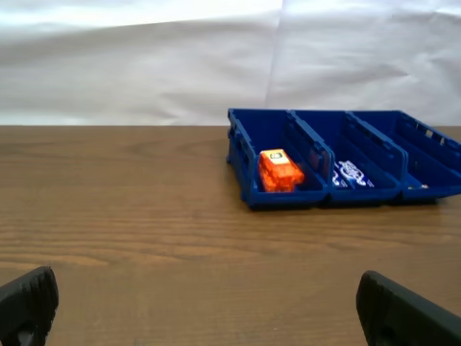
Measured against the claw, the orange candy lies right.
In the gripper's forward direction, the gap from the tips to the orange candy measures 29 cm.
